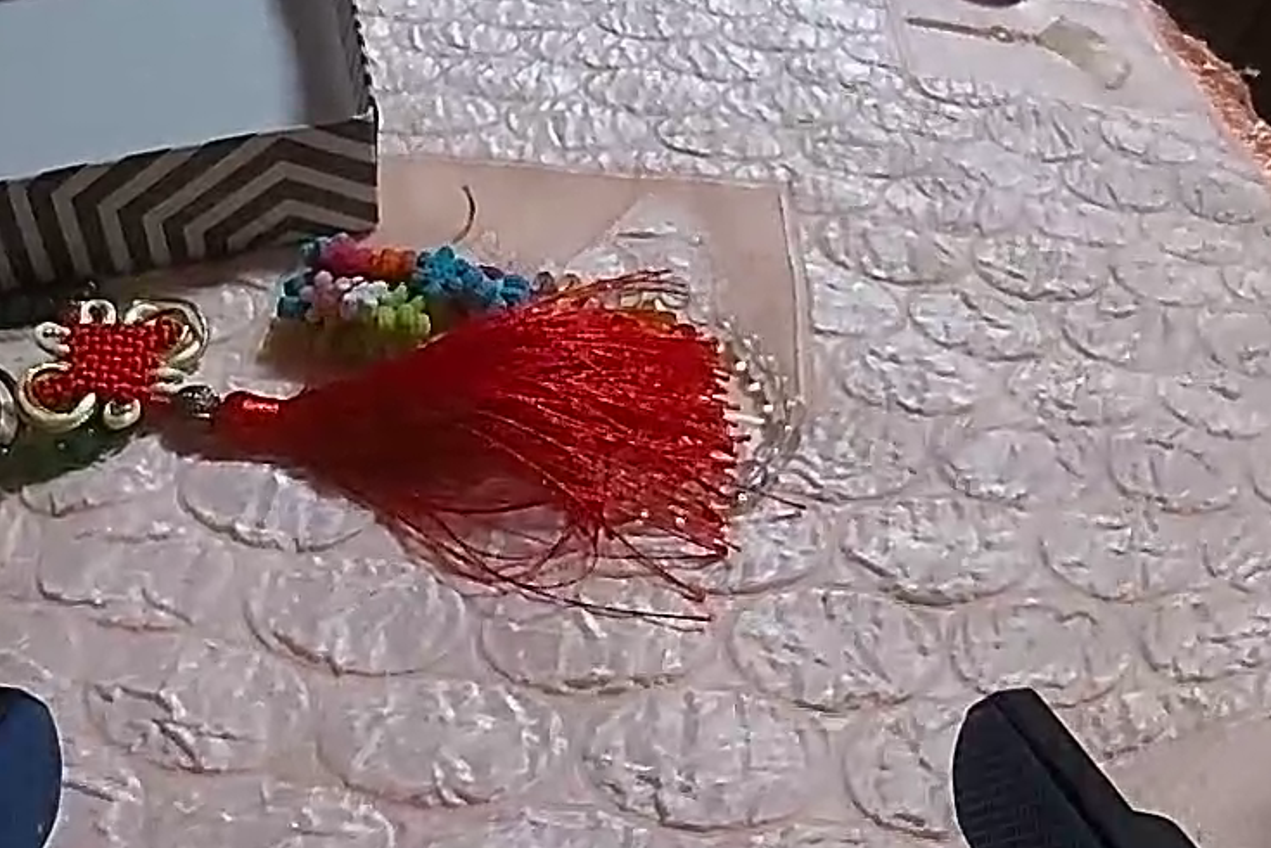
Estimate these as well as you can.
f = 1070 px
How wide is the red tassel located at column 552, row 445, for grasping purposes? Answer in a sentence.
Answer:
The red tassel located at column 552, row 445 measures 5.6 centimetres across.
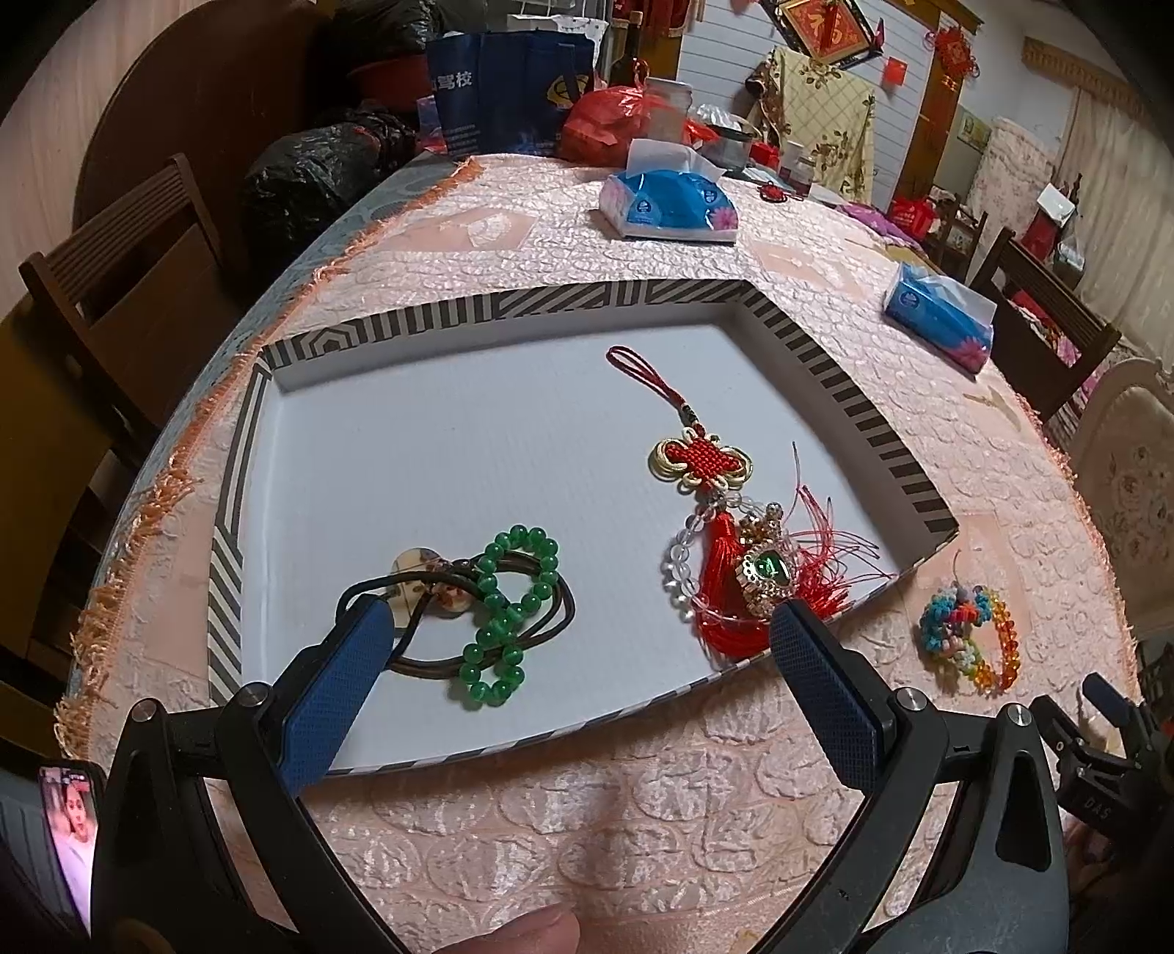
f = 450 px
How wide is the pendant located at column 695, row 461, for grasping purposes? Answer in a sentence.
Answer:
The pendant located at column 695, row 461 measures 4.4 centimetres across.
